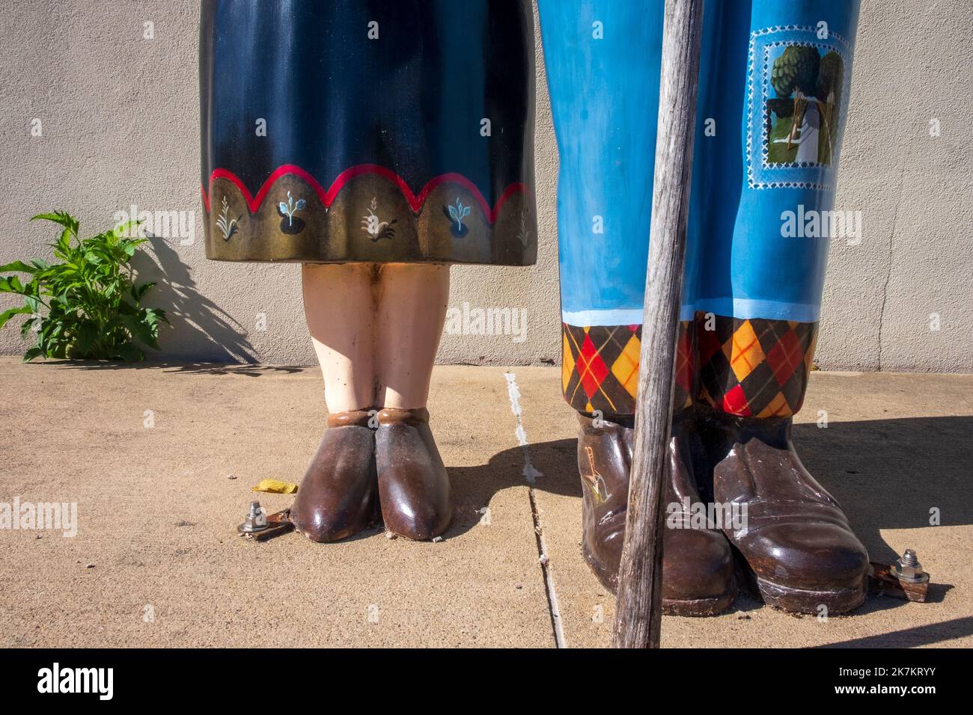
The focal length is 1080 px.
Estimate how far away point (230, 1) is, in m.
1.219
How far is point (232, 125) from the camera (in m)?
1.229
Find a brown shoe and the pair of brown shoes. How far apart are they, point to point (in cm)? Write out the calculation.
Brown shoe: pixel (681, 547), depth ≈ 113.5 cm
Pair of brown shoes: pixel (730, 549), depth ≈ 115.0 cm
Offset across the image ≈ 5.5 cm
Depth offset = 115.0 − 113.5 = 1.5 cm
Total distance = √(offset across the image² + depth offset²) = √(5.5² + 1.5²) = 5.7 cm
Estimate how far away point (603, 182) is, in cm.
121.2
